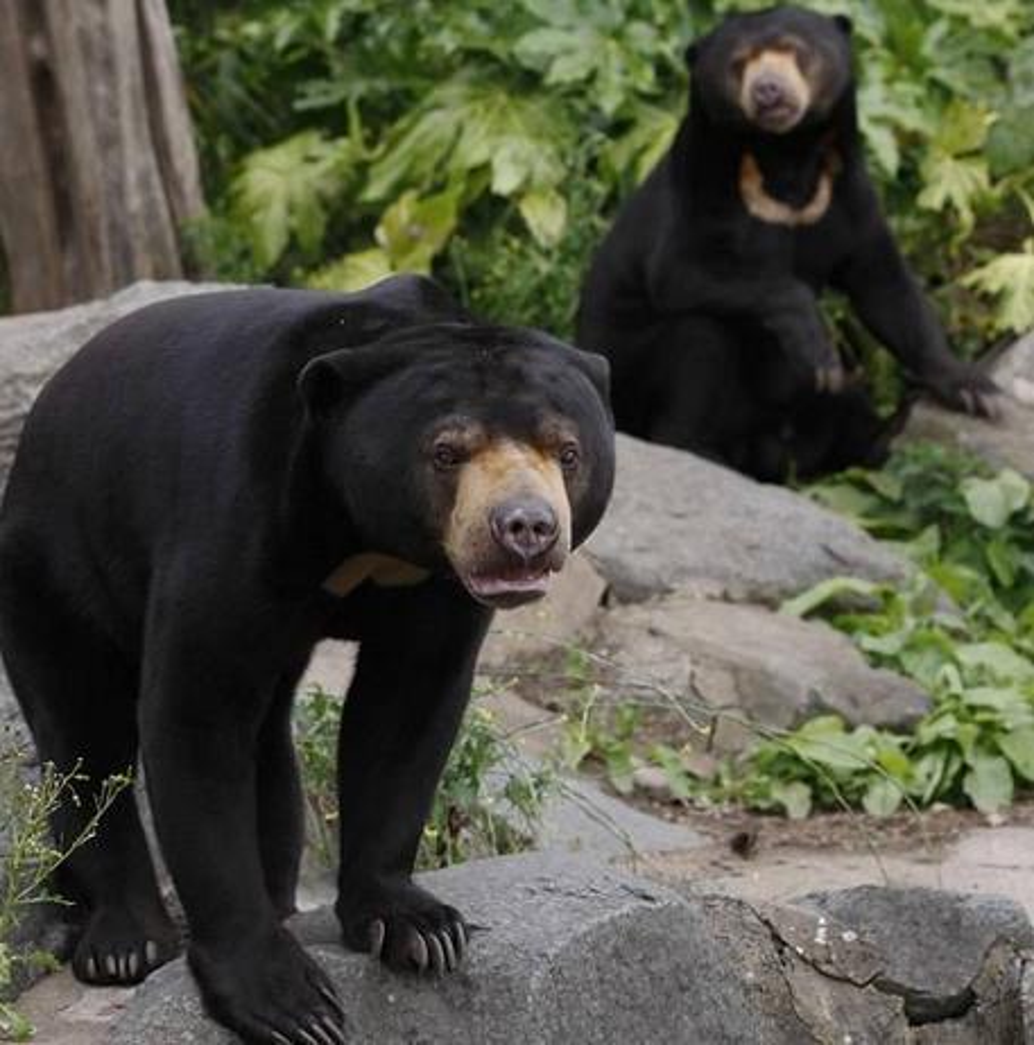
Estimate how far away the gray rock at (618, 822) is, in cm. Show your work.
Opposite edges: (536, 818), (706, 841)
Real size ~ 39.3 cm
Size in the image = sqrt((706 - 536)**2 + (841 - 818)**2) = 172 px
Focal length ~ 5820 px
Distance from the camera = focal length * real size / size in the image = 5820 * 39.3 / 172 = 1329.8 cm
